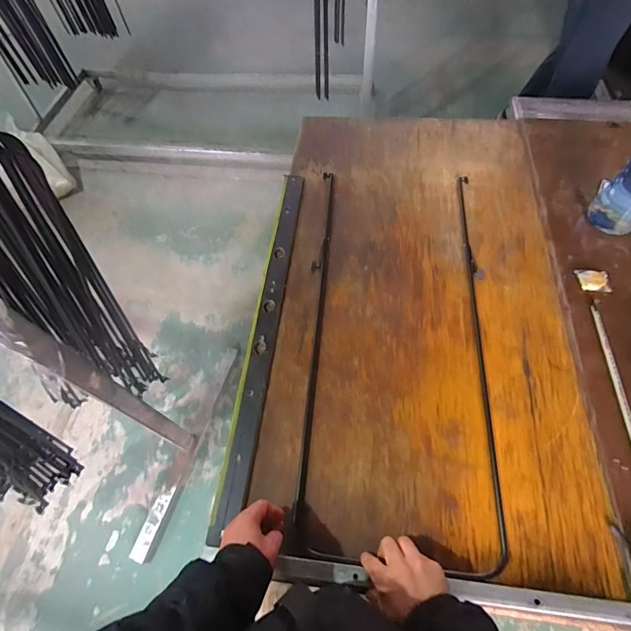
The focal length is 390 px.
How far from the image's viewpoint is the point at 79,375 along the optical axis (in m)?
0.836

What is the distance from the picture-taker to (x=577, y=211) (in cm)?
96.1

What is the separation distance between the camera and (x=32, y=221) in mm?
827

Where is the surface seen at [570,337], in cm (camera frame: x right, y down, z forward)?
(51.7, 4.6, 78.8)

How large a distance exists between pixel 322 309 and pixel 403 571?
0.494 metres

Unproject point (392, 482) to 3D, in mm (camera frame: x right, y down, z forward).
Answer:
(132, 287, 667)

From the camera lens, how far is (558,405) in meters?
0.720

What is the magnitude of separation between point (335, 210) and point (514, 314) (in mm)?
491

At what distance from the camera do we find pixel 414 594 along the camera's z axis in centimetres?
49.7

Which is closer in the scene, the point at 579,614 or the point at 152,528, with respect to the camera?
the point at 579,614

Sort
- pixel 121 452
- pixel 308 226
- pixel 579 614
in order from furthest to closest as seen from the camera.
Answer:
pixel 121 452, pixel 308 226, pixel 579 614

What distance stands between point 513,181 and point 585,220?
19.8 cm

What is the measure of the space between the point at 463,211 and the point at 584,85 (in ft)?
4.150

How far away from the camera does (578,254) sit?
89.4 cm

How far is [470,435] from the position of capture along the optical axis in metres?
0.700

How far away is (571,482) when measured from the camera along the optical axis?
2.150 ft

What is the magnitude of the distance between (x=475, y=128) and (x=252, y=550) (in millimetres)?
1196

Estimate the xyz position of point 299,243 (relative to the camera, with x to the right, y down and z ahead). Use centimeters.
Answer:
(-3.9, -17.4, 94.0)

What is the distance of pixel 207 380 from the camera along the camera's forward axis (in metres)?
1.575

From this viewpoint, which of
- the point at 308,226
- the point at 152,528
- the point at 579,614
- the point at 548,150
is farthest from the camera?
the point at 152,528

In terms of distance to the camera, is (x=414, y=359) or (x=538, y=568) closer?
(x=538, y=568)

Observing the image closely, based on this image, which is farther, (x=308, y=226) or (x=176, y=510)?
(x=176, y=510)

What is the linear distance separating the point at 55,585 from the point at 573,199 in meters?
1.909
